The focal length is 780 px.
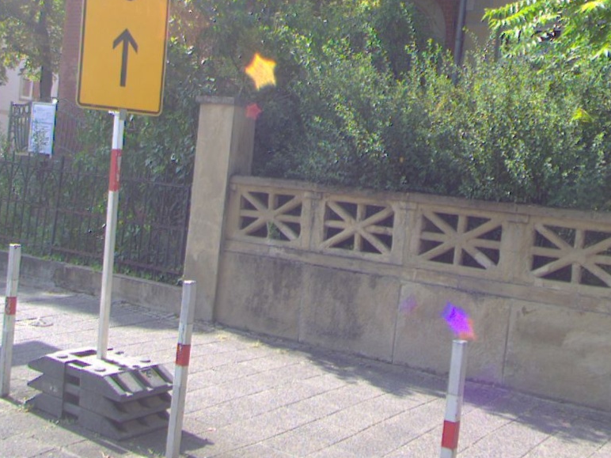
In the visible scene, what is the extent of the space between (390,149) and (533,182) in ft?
4.11

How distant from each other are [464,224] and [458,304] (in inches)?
24.3

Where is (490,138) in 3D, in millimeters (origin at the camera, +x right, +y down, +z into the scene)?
(1459, -694, 6120)

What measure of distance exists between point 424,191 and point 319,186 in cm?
93

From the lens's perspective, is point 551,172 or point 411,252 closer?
point 551,172

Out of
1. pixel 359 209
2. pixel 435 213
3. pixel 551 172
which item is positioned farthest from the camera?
pixel 359 209

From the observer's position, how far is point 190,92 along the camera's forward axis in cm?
759

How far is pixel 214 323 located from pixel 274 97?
2.26 m

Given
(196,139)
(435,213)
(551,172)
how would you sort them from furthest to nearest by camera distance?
1. (196,139)
2. (435,213)
3. (551,172)

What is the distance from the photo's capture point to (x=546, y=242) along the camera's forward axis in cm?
635

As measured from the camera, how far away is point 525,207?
5.86 m

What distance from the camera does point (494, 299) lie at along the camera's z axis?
5.99m

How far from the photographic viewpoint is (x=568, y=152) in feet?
18.6

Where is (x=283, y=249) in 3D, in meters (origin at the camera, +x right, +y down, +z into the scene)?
(-0.19, 0.18, 7.00)

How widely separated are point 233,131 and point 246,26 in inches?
39.0

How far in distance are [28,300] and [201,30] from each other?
10.5ft

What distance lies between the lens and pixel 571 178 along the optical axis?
5594 mm

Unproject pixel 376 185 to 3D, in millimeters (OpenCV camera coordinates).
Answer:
(595, -351, 6499)

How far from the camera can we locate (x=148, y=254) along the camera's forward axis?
8123mm

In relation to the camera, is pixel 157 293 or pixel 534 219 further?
pixel 157 293

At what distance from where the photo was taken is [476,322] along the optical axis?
6.04 m

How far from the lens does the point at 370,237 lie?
6.58 m

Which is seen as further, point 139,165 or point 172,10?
point 139,165
